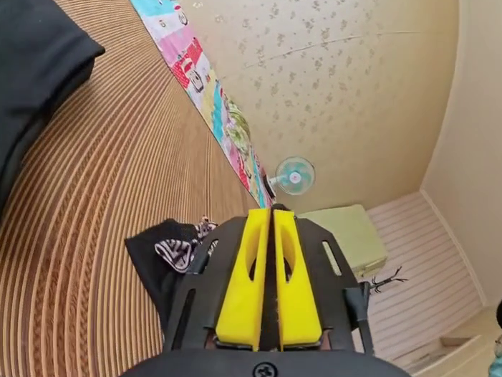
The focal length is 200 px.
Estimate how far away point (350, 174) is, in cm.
265.1
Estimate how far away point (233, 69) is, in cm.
137.0
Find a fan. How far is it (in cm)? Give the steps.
Location: (293, 176)
Edge pixels: (278, 166), (309, 187)
Size in the image = sqrt((309 - 278)**2 + (187 - 166)**2) = 37 px
Actual size ~ 38.9 cm
Depth = focal length * actual size / size in the image = 200 * 38.9 / 37 = 210.3 cm
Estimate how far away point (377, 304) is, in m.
2.765
